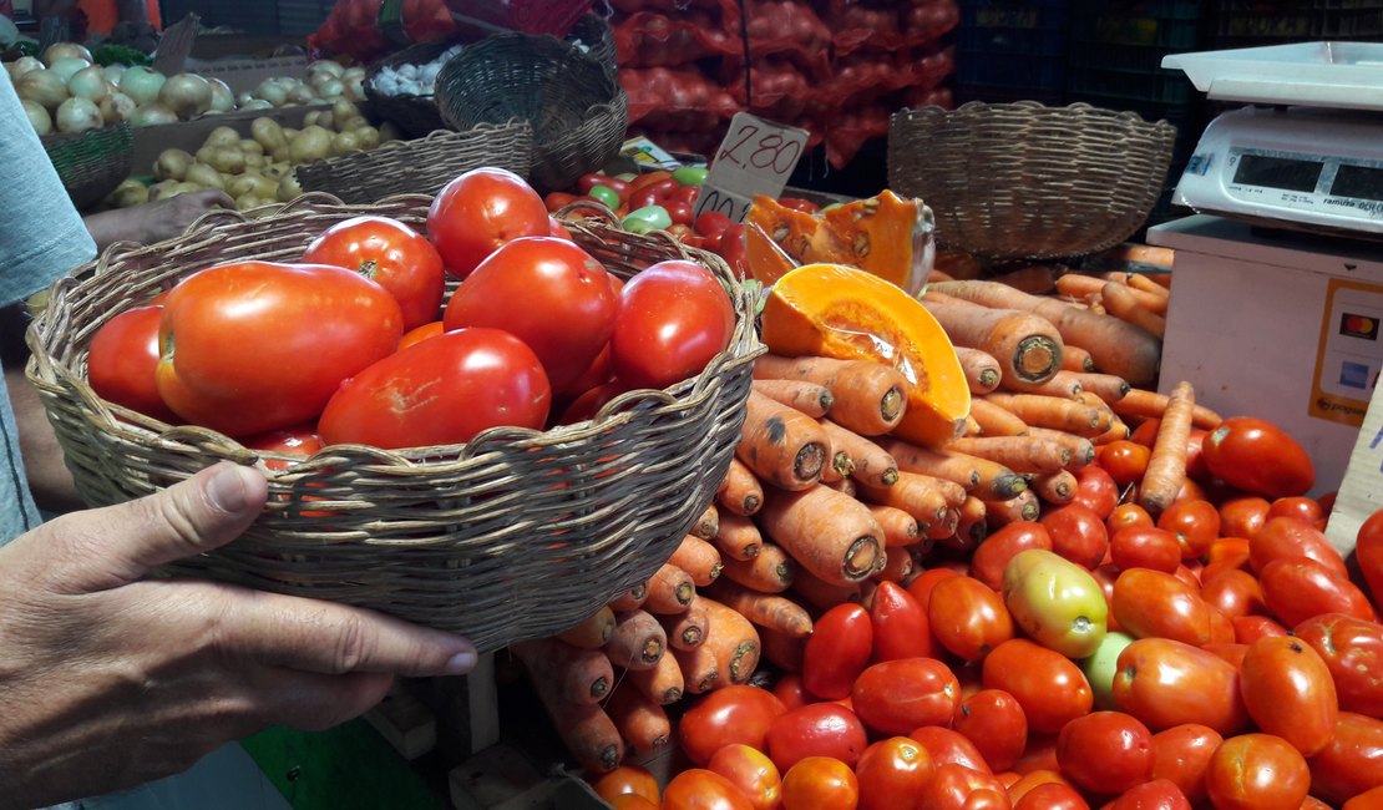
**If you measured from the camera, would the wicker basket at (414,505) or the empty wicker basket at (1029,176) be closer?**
The closer one is the wicker basket.

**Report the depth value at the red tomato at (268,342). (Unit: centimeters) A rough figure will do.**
Approximately 59 cm.

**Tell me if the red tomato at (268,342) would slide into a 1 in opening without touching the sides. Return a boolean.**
false

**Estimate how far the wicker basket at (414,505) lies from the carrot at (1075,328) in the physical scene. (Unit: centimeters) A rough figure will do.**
About 78 cm.

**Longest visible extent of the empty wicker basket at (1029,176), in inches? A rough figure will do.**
I'd guess 10 in.

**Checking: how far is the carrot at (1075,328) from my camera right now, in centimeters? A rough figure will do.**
The depth is 119 cm.

